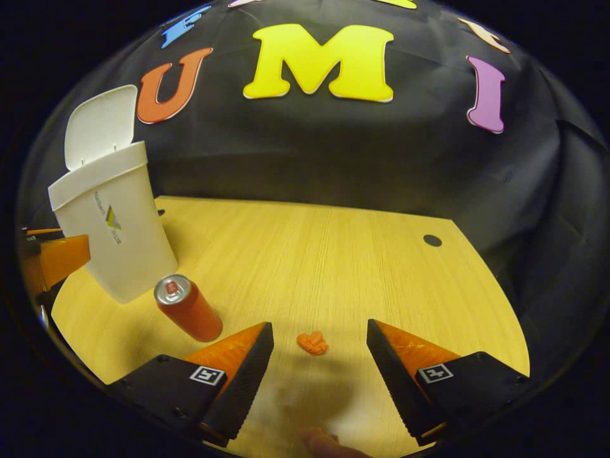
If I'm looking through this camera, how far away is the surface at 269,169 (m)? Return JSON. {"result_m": 0.540}
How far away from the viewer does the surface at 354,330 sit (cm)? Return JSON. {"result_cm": 26.1}
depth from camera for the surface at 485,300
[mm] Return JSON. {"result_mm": 270}
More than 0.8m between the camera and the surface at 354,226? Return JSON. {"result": false}
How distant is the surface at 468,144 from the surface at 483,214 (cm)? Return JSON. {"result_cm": 28.8}
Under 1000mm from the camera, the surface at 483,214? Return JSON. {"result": true}
